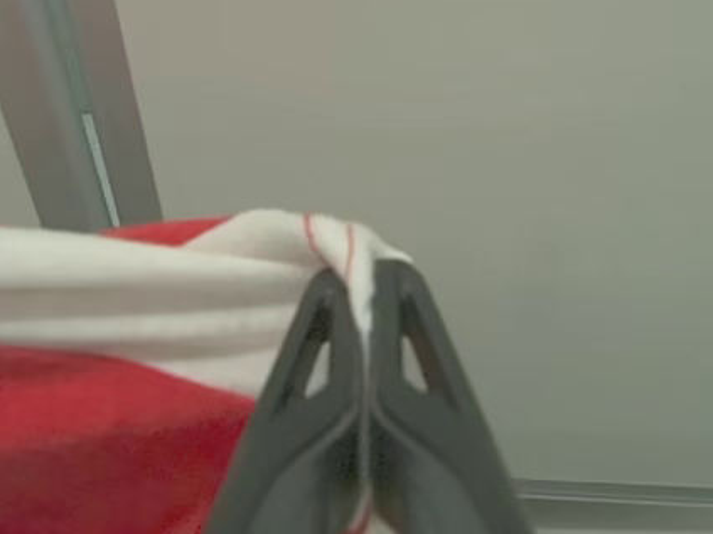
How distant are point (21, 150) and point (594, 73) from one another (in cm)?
31.2

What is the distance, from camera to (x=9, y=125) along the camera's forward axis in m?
0.453

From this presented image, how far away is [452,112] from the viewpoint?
1.406ft

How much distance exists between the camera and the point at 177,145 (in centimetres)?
45.9

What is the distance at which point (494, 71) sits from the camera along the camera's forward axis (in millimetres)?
413

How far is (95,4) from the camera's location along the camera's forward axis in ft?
1.355

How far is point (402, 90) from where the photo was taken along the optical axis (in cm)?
42.5

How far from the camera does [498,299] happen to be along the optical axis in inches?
19.53

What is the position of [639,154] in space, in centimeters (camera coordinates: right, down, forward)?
(14.7, -5.8, 43.1)

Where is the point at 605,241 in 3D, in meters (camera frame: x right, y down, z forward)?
(0.138, -0.014, 0.465)

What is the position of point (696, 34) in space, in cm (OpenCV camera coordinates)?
(16.1, -11.0, 39.2)

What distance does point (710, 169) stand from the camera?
1.418 ft

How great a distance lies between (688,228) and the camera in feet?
1.487

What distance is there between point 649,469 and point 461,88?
0.299 m
